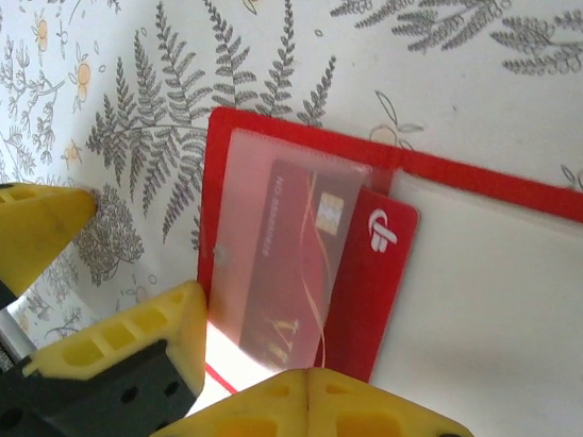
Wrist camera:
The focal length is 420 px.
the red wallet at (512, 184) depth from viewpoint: 97 mm
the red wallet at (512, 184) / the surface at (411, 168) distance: 25 mm
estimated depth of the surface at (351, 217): 120 mm
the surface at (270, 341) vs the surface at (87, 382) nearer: the surface at (87, 382)
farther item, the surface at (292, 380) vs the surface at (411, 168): the surface at (411, 168)
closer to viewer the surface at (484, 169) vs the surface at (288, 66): the surface at (484, 169)
